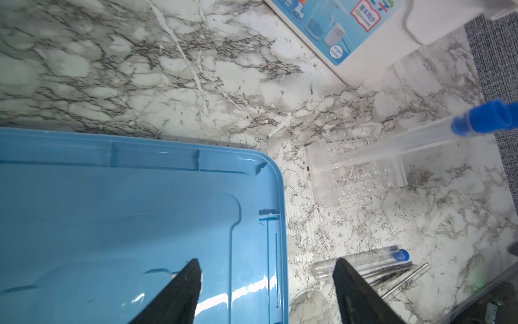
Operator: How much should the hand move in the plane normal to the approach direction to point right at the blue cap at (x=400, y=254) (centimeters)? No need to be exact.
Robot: It's 21 cm right and 15 cm down.
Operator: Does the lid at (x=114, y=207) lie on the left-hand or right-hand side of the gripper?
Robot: From what I can see, left.
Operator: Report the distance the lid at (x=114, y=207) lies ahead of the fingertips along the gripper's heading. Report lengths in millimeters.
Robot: Close to 67 mm.
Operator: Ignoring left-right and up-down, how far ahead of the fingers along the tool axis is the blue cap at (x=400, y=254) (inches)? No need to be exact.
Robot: About 5 in.
